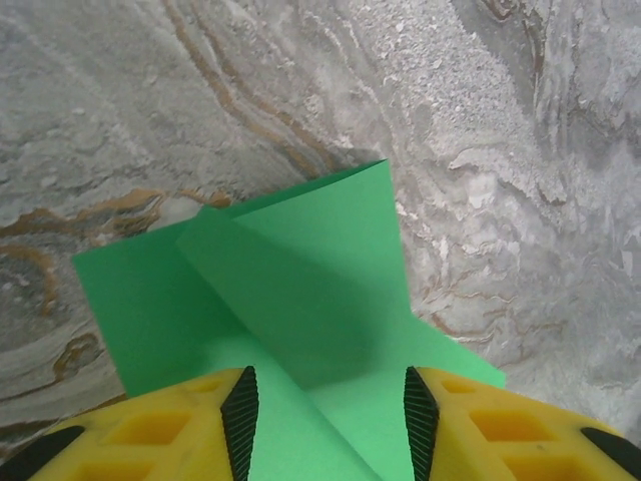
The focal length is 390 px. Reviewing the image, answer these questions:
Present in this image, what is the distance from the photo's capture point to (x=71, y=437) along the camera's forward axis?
0.198 feet

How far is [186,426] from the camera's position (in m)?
0.064

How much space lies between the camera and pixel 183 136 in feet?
0.306

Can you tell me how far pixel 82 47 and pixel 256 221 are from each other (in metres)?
0.052

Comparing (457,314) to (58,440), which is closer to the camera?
(58,440)

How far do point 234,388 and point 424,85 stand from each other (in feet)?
0.406

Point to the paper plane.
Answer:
(300, 291)

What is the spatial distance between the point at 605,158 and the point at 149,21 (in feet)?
0.983

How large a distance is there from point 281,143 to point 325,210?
2.2cm

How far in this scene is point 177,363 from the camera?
0.096 metres

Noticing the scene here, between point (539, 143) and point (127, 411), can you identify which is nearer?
point (127, 411)

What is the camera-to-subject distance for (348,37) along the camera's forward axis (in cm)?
12.2

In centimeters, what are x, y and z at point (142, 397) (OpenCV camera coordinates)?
(-3.4, 2.9, 7.3)

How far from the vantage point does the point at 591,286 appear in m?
0.273

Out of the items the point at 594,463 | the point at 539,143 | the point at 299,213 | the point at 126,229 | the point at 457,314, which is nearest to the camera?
the point at 594,463

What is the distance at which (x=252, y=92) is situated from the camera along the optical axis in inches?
4.08

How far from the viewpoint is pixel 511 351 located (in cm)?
20.6

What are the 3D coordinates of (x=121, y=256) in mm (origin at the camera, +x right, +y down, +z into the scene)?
(-45, 3, 86)
